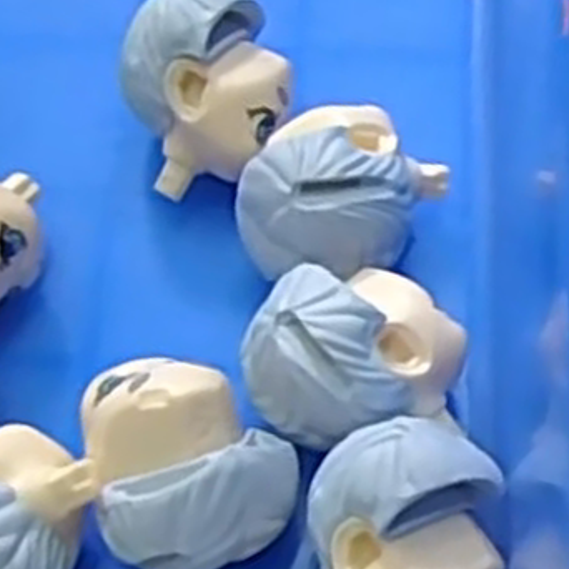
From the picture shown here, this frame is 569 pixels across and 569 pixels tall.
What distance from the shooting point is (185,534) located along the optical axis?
140mm

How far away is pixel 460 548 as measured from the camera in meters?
0.14

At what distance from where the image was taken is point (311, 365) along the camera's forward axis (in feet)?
0.48

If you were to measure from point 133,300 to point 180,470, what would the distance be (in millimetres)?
42

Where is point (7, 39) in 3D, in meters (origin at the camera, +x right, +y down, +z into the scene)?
(-0.044, -0.039, 0.203)

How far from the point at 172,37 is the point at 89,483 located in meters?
0.06

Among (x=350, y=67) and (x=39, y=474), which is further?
(x=350, y=67)

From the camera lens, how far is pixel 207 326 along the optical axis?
6.92 inches

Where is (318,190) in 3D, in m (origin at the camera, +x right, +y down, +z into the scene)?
(0.004, -0.012, 0.159)

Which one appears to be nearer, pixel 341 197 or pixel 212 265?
pixel 341 197

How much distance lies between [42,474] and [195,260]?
4.6 cm

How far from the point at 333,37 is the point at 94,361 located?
0.215ft

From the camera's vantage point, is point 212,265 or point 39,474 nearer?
point 39,474

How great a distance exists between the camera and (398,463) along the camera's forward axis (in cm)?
13.8

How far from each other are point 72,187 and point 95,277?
0.052 feet

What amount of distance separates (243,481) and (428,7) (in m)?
0.09

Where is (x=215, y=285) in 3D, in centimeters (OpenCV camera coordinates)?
(-1.0, 0.0, 17.9)

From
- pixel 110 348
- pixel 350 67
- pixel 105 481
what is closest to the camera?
pixel 105 481

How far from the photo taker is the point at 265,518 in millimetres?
145

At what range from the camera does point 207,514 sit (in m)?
0.14

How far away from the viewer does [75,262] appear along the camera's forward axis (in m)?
0.18

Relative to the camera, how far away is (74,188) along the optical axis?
0.19m

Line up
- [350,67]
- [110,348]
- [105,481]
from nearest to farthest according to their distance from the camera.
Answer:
[105,481] → [110,348] → [350,67]
